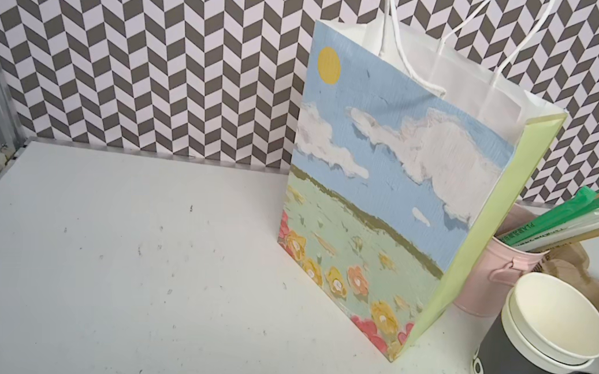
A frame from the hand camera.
Along the viewing direction, how far away is the spot at pixel 36,14? Round it. Answer: Approximately 54 centimeters
How far away does the spot at pixel 134,358 sit from the point where this was shot? Round it. Answer: Approximately 38 centimeters
The spot at pixel 459,37 is how far from the camera? Round it. Answer: Approximately 57 centimeters
The spot at pixel 78,52 is less than 72 centimeters from camera, true? Answer: Yep
